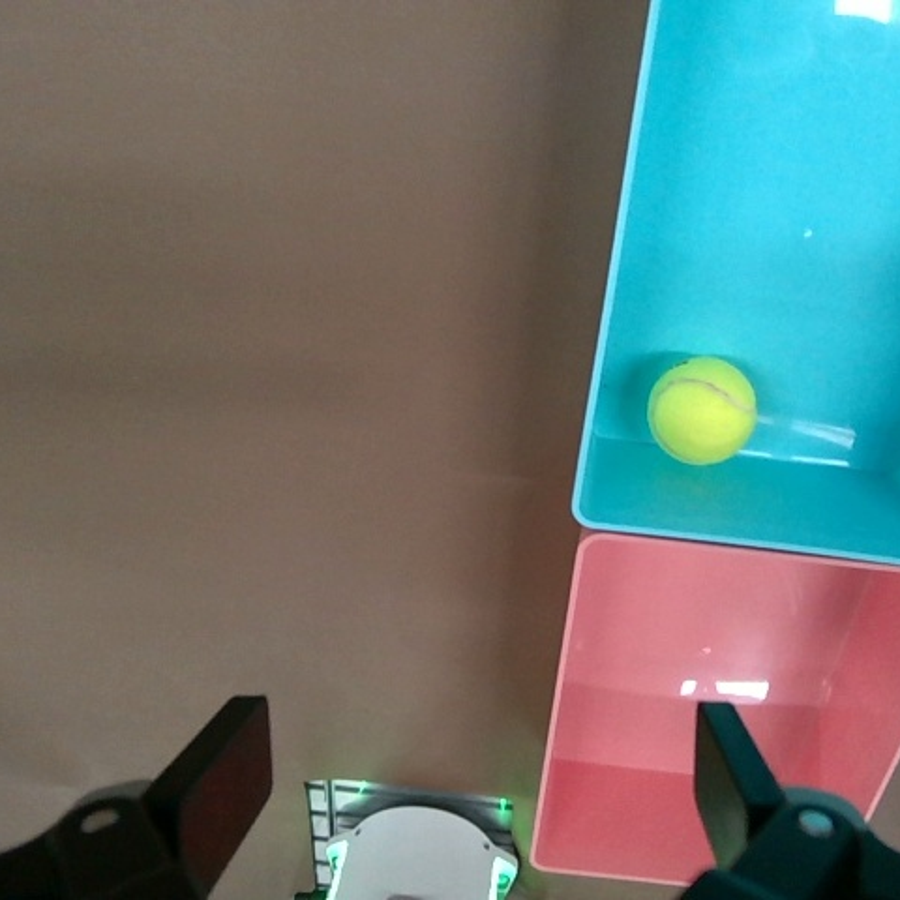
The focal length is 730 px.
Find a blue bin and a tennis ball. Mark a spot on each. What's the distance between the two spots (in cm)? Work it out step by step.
Blue bin: at (876, 205), depth ≈ 42.5 cm
Tennis ball: at (702, 404), depth ≈ 42.5 cm
Gap across the image ≈ 15.6 cm
Depth gap = 42.5 - 42.5 = 0.0 cm
Straight-line distance = √(gap across the image² + depth gap²) = √(15.6² + 0.0²) = 15.6 cm
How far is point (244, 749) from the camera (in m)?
0.137
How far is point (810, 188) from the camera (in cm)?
42.2
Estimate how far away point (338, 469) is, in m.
0.524
